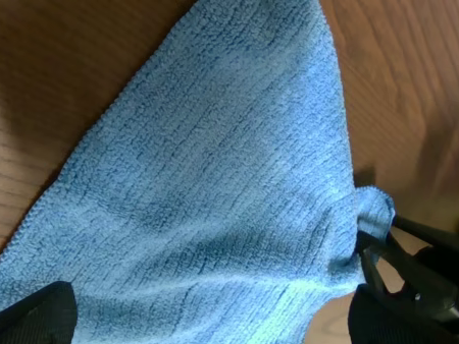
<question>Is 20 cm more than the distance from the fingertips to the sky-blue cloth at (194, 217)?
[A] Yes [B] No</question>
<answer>A</answer>
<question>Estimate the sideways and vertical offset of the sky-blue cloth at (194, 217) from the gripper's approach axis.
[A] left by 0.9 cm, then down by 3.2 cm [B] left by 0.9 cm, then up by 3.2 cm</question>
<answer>A</answer>
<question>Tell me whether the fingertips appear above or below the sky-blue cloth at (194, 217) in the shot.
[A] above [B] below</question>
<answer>B</answer>
